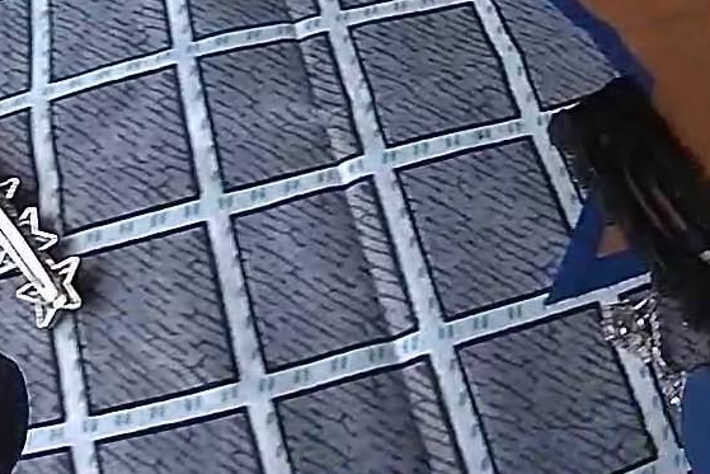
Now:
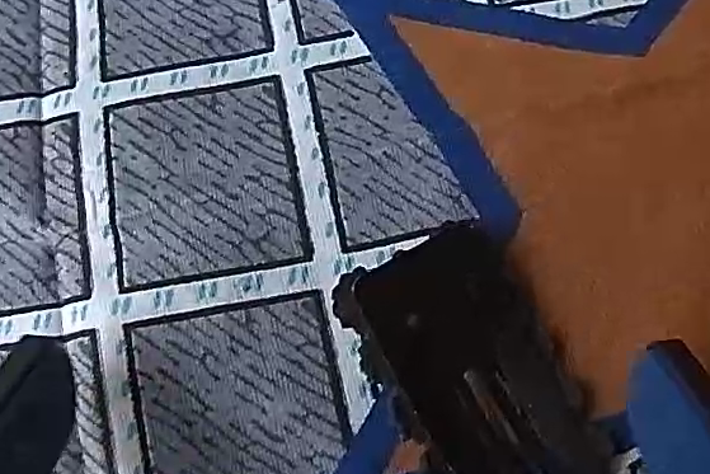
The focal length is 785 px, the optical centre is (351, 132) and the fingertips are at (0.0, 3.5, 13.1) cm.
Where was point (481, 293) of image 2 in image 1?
[644, 127]
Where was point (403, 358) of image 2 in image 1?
[603, 167]
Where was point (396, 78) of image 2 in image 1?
out of view
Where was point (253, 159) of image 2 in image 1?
[467, 54]
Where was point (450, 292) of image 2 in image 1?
[625, 122]
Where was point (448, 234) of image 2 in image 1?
[613, 89]
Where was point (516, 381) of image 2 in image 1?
[677, 187]
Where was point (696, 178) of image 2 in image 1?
out of view
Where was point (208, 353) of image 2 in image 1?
[462, 181]
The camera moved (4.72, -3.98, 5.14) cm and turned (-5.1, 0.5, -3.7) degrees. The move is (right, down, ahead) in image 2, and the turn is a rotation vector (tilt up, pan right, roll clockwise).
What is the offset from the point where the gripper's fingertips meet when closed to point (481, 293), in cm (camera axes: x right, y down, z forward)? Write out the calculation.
Match in image 1: (644, 127)
Lens distortion: significant, but it mostly cancels in the depth
Corrected for the turn = (644, 127) rotated by (5.1, -0.5, 3.7) degrees = (639, 76)
Disparity in y = 76 - 293 = -217 px
Pixels from centre = 76 - 132 = -56 px
Depth = (focal length * move down - pixels from centre * move ahead) / disparity = (785 * (-3.98) - (-56) * 5.14) / (-217) = (-3124.3 - (-287.84)) / (-217) = -2836.46 / (-217) = 13.1 cm
Right of the camera = (x - centre x) * depth / focal length = (481 - 351) * 13.1 / 785 = 2.2 cm
Down from the camera = (y - centre y) * depth / focal length = (293 - 132) * 13.1 / 785 = 2.7 cm
Offset = (right, down, depth) - fingertips = (2.2, 2.7, 13.1) - (0.0, 3.5, 13.1) = (2.2, -0.8, 0.0) cm
Between the fingers? maybe
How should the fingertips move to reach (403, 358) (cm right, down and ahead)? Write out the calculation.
Match in image 1: (603, 167)
Lens distortion: small
Corrected for the turn = (603, 167) rotated by (5.1, -0.5, 3.7) degrees = (595, 113)
Disparity in y = 113 - 358 = -245 px
Pixels from centre = 113 - 132 = -19 px
Depth = (focal length * move down - pixels from centre * move ahead) / disparity = (785 * (-3.98) - (-19) * 5.14) / (-245) = (-3124.3 - (-97.66)) / (-245) = -3026.64 / (-245) = 12.4 cm
Right of the camera: about 0.8 cm
Down from the camera: about 3.7 cm
Offset = (right, down, depth) - fingertips = (0.8, 3.7, 12.4) - (0.0, 3.5, 13.1) = (0.8, 0.2, -0.7) cm
Between the fingers? yes
